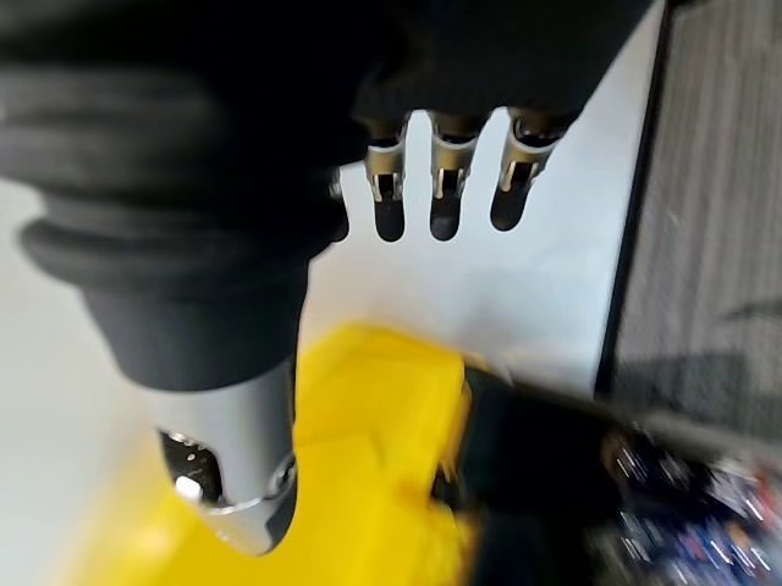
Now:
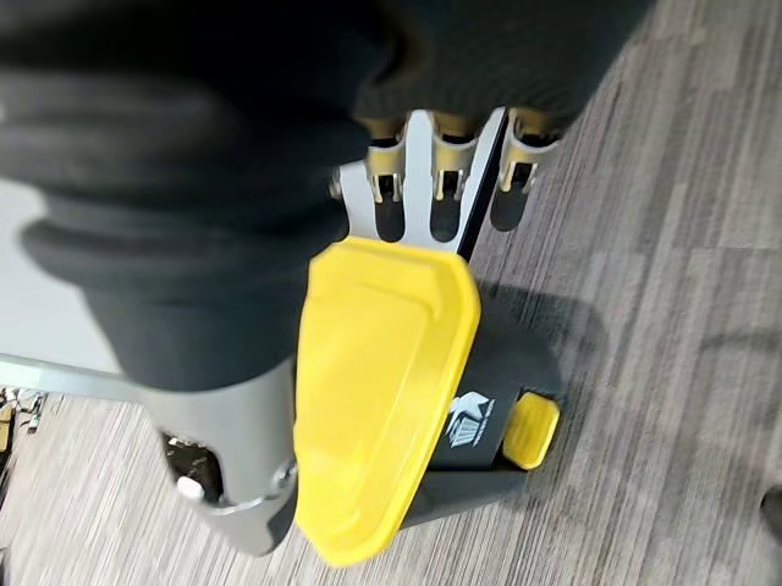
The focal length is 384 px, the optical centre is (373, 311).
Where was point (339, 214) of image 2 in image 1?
on the gripper
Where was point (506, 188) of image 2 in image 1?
on the gripper
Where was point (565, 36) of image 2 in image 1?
on the gripper
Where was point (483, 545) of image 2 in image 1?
out of view
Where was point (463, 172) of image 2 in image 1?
on the gripper
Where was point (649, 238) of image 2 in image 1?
out of view
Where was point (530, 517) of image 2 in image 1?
out of view
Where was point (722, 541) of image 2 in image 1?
out of view
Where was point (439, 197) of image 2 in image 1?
on the gripper
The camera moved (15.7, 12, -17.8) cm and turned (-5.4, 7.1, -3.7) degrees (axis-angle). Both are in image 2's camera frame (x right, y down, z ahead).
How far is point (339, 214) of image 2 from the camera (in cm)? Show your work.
Match in image 1: it moves with the camera, so can't triangulate
Depth by eye: about 6.6 cm
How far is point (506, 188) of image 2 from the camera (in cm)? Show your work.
Match in image 1: it moves with the camera, so can't triangulate
Depth by eye: about 14.4 cm
